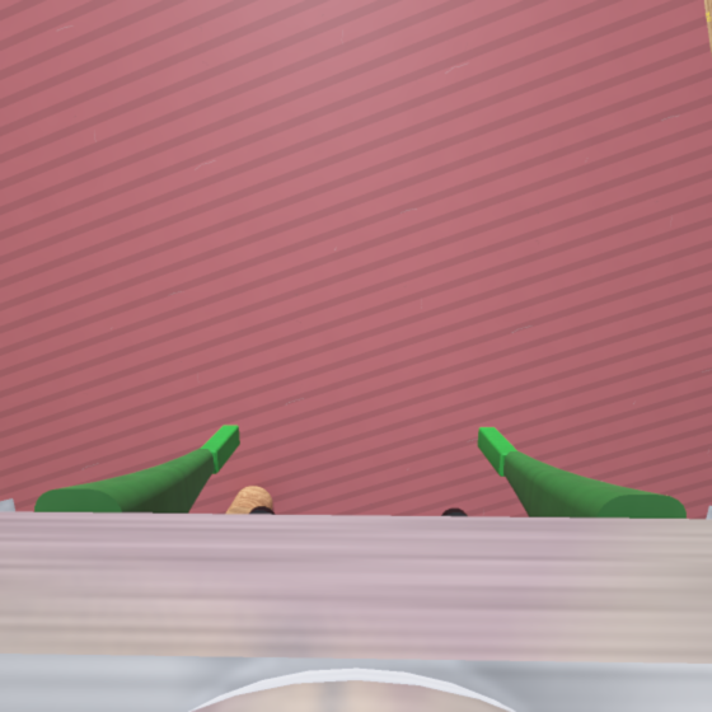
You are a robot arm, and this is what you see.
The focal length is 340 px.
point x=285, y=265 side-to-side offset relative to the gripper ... 5 centimeters to the left
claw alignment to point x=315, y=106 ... 3 centimeters to the left, then 18 centimeters up
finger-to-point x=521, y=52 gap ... 27 centimeters
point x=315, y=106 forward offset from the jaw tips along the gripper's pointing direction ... 14 centimeters
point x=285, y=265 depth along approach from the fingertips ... 14 centimeters
